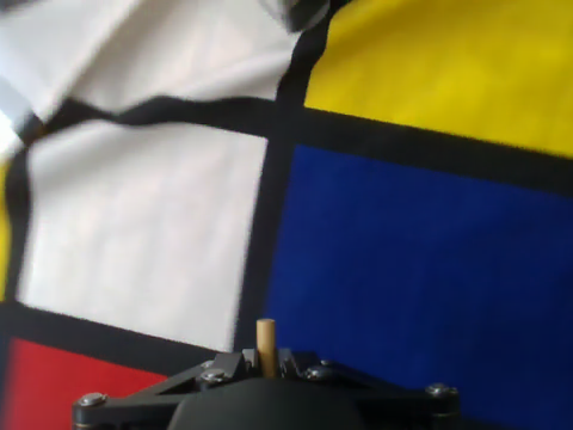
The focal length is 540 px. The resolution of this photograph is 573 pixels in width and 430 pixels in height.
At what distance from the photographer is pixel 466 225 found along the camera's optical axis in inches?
15.14

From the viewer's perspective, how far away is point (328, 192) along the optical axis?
406 millimetres

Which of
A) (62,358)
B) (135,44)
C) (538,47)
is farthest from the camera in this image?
(62,358)

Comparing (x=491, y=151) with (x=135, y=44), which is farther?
(x=135, y=44)

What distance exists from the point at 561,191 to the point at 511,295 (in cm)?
7.8

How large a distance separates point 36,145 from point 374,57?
274 mm

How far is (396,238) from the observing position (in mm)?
395

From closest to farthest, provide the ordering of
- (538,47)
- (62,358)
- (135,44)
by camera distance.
(538,47) → (135,44) → (62,358)

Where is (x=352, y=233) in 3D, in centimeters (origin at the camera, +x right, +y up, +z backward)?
(4.9, -1.4, -40.2)

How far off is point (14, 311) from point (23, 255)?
0.163 ft

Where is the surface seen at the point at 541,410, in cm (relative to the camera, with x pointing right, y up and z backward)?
(17.3, -13.3, -37.3)

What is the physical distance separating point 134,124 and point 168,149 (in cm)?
3.2

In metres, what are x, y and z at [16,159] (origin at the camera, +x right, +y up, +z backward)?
(-0.221, 0.045, -0.438)

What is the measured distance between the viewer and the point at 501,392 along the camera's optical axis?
1.242ft

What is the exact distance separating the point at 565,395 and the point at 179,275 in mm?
290

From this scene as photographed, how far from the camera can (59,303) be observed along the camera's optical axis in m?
0.454

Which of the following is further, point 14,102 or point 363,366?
point 14,102

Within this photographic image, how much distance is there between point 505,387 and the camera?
378 millimetres

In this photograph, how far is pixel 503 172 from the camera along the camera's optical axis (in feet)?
1.244

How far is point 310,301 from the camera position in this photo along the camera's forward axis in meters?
0.408

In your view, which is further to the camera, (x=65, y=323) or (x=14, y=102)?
(x=65, y=323)

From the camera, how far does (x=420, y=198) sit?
391 millimetres

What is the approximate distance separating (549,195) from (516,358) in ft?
0.375
